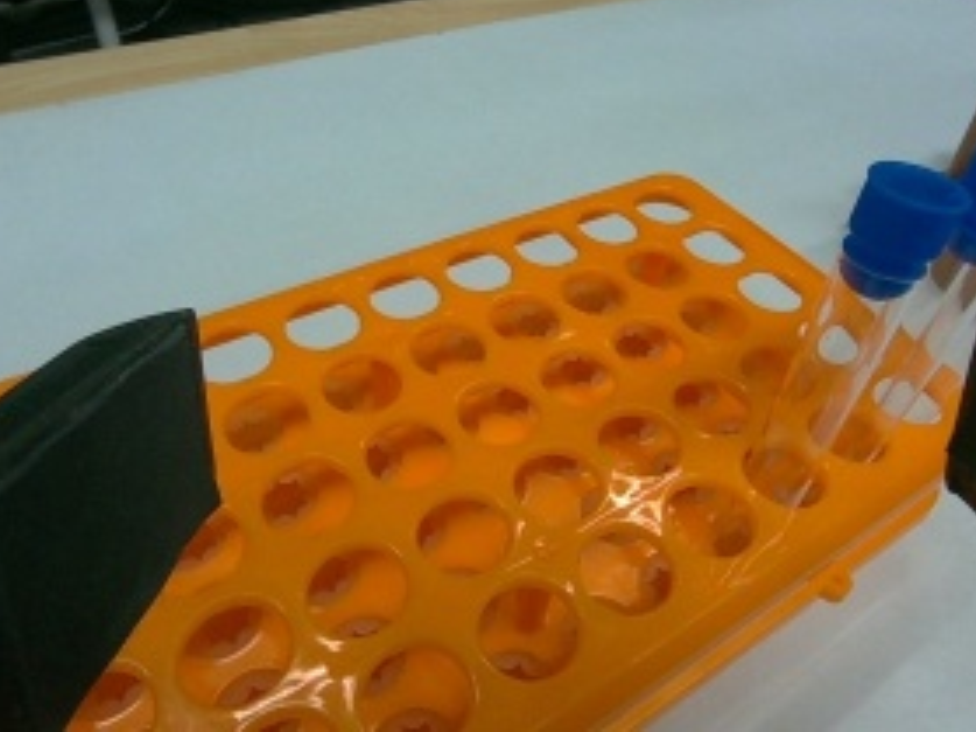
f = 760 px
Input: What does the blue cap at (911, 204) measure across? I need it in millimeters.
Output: Around 15 millimeters
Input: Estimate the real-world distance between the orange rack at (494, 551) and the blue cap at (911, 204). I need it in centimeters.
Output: Around 9.7 centimeters
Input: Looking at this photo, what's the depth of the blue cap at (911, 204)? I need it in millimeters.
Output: Around 119 millimeters
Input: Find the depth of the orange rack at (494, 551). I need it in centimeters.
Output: Around 14.9 centimeters
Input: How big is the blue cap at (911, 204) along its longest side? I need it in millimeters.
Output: Around 23 millimeters
